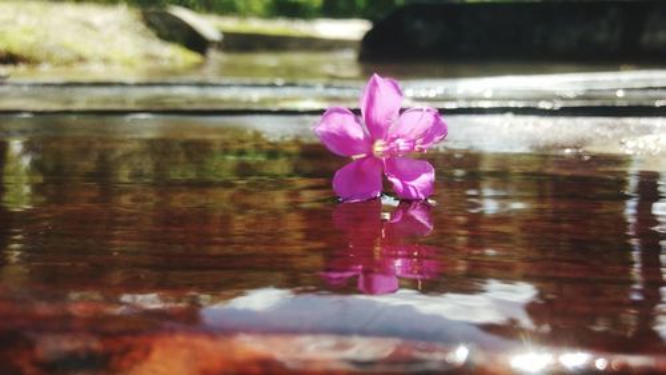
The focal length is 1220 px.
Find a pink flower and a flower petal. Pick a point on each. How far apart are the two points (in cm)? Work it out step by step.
Pink flower: pixel (381, 144), depth: about 34.7 cm
Flower petal: pixel (380, 106), depth: about 34.6 cm
Difference across the image: about 1.1 cm
Depth difference = 34.7 - 34.6 = 0.1 cm
Distance = sqrt(difference across the image^2 + depth difference^2) = sqrt(1.1^2 + 0.1^2) = 1.1 cm
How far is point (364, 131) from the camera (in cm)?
34.9
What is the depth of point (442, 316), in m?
0.244
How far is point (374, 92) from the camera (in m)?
0.343
